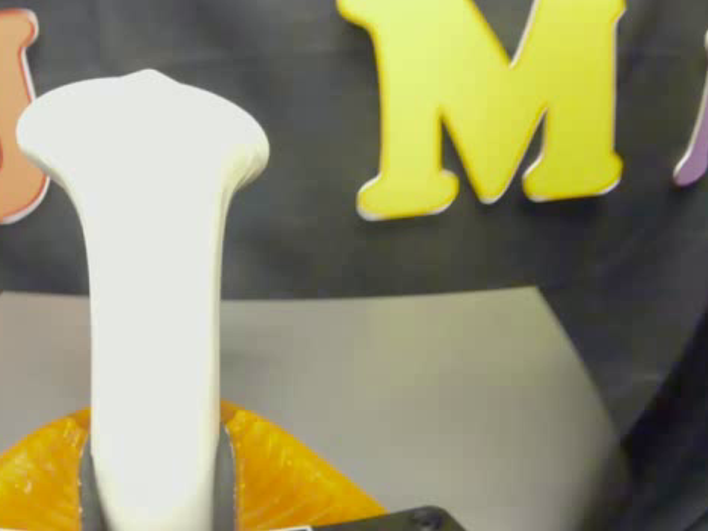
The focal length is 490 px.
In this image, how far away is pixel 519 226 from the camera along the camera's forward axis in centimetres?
60.0

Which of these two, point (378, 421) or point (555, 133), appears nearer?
point (378, 421)

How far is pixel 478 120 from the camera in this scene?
50.6cm

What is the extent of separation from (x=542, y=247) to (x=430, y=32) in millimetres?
343

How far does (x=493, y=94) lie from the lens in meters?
0.492

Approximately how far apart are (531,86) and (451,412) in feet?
1.296

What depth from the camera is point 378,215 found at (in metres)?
0.549

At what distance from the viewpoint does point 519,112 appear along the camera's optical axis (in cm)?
50.7

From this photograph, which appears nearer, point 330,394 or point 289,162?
point 330,394

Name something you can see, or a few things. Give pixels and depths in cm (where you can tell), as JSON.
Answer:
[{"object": "white garment steamer", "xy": [149, 295]}, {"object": "orange garment", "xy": [294, 477]}, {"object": "grey tabletop", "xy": [436, 386], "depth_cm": 34.5}]

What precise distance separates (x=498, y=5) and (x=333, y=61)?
0.688 ft

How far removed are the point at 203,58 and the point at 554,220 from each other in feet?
1.590

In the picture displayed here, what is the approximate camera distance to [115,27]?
36.9 centimetres

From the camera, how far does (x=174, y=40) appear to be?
39.3cm

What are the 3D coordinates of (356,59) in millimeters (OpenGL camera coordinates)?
(16, 229, -451)

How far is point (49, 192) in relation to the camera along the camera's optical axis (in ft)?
1.443

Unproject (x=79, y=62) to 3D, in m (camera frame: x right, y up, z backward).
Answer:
(-0.252, 0.227, -0.376)
